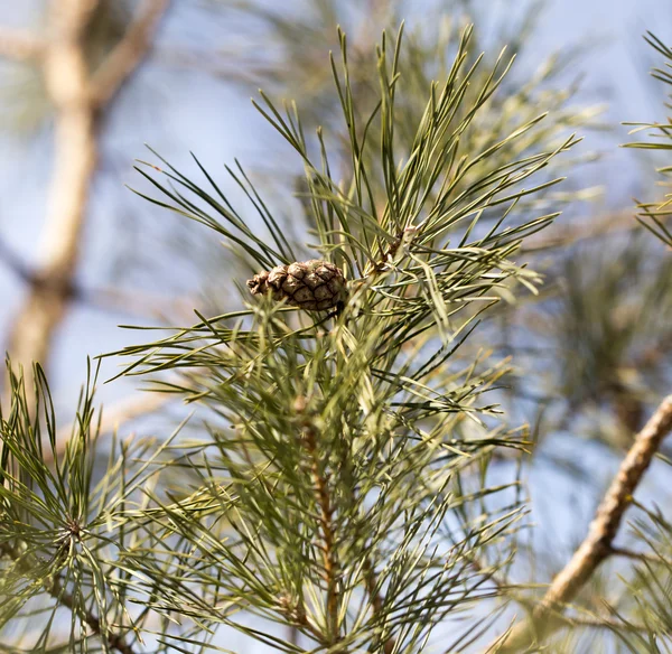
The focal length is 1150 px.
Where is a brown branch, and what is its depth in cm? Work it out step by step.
Position in the image: (324, 522)
Endpoints: (301, 396), (337, 641)
Size in pixels = √((337 - 301)² + (641 - 396)²) = 248 px
Physical size ≈ 9.9 cm
Depth = focal length · physical size / size in pixels = 1150 · 9.9 / 248 = 45.9 cm
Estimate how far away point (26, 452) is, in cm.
49.0
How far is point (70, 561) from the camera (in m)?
0.475
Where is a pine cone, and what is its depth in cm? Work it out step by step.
Position in the image: (302, 285)
Endpoints: (248, 281), (345, 287)
Size in pixels = √((345 - 248)² + (287 - 281)²) = 97 px
Physical size ≈ 4.0 cm
Depth = focal length · physical size / size in pixels = 1150 · 4.0 / 97 = 47.4 cm
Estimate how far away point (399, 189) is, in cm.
49.1
